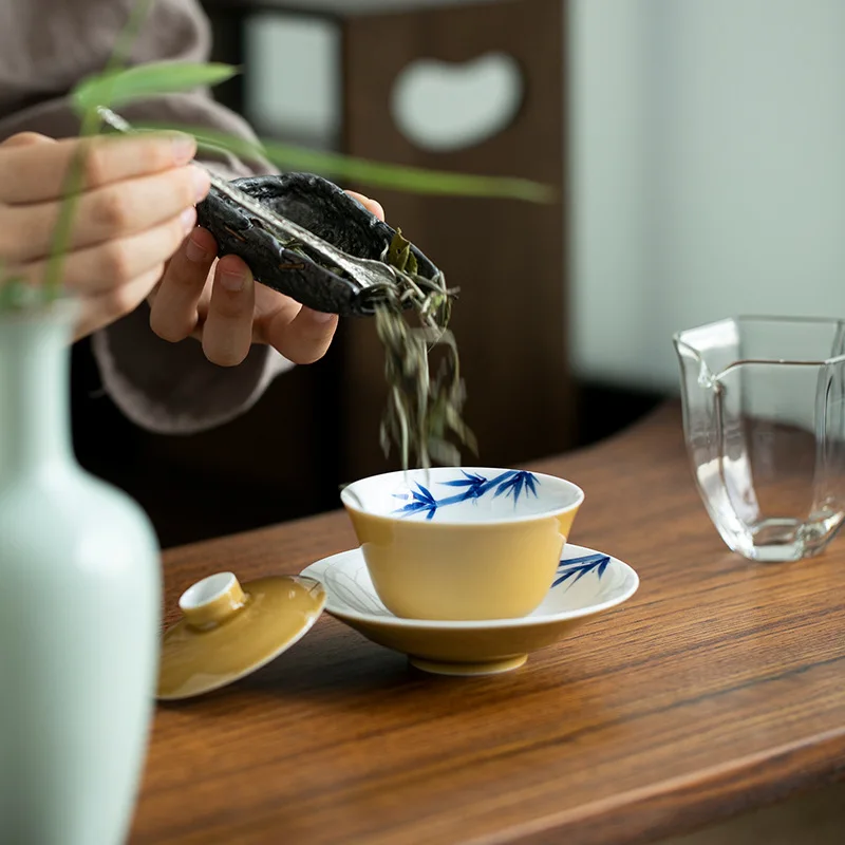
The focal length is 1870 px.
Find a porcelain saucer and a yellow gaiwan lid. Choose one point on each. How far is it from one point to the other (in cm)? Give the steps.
Porcelain saucer: pixel (475, 638), depth ~ 71.7 cm
Yellow gaiwan lid: pixel (235, 630), depth ~ 72.0 cm
Offset across the image ~ 9.2 cm
Depth offset = 72.0 - 71.7 = 0.3 cm
Distance = sqrt(offset across the image**2 + depth offset**2) = sqrt(9.2**2 + 0.3**2) = 9.2 cm
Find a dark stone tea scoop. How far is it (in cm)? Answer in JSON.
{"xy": [298, 256], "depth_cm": 78.1}
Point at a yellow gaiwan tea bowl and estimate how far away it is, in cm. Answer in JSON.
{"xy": [462, 539], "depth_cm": 71.6}
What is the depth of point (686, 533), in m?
0.97
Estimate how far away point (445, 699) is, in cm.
72.2
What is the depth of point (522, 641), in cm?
72.3
